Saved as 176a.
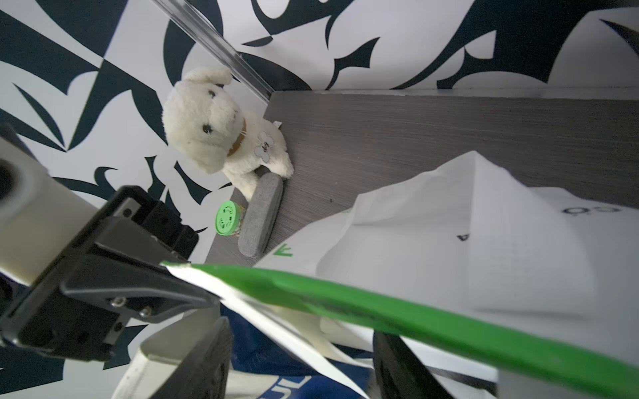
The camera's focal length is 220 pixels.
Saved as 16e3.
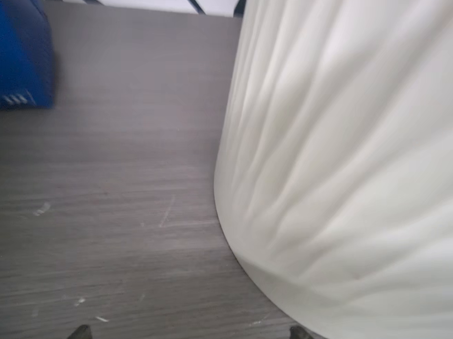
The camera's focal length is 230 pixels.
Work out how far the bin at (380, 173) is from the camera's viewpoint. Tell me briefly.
It's 6.8 centimetres away.
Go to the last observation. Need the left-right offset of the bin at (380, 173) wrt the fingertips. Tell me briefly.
Roughly 5.3 centimetres to the right.
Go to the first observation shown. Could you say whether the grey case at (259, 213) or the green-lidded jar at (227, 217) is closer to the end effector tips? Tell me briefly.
The closer one is the grey case.
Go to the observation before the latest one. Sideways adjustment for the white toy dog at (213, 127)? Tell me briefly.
Looks like 14.0 centimetres to the left.
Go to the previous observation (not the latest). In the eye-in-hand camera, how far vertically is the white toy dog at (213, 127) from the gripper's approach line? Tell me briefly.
3.2 centimetres up in the tool frame.
